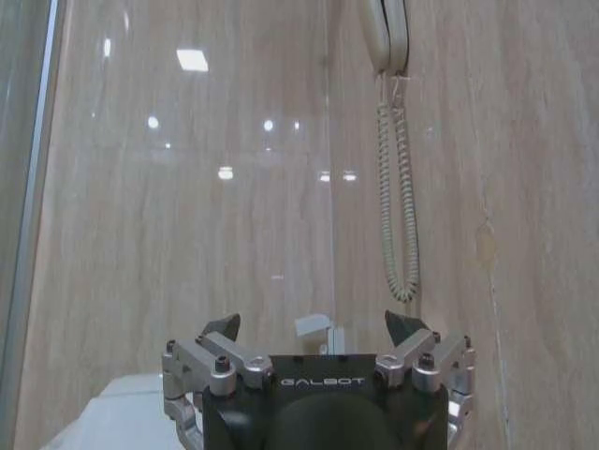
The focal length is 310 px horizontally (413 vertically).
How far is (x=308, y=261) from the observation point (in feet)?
2.721

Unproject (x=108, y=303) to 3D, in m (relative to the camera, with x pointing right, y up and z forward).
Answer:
(-0.498, -0.138, 0.779)

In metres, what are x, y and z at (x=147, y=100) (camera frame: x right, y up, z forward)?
(-0.443, 0.281, 0.870)

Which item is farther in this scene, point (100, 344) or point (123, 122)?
point (123, 122)

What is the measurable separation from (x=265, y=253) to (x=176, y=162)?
314 mm

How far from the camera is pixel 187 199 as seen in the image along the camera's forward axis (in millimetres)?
836

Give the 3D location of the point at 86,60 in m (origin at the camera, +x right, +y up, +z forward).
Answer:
(-0.628, 0.375, 0.882)

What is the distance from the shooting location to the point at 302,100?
90.8 cm

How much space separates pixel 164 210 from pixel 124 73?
340 millimetres

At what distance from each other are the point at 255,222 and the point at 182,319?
26.5 centimetres

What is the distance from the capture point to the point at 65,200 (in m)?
0.812

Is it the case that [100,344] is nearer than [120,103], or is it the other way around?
[100,344]

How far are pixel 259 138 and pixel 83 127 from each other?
491 mm

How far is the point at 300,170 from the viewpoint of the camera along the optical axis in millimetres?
868

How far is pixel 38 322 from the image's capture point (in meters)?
0.760

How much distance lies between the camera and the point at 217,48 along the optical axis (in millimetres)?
920

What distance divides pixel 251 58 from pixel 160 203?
41.9 cm

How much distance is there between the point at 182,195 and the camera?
32.94 inches

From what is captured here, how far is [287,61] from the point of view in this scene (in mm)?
931

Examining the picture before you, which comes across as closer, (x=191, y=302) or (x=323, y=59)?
(x=191, y=302)

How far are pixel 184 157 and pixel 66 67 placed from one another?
406mm
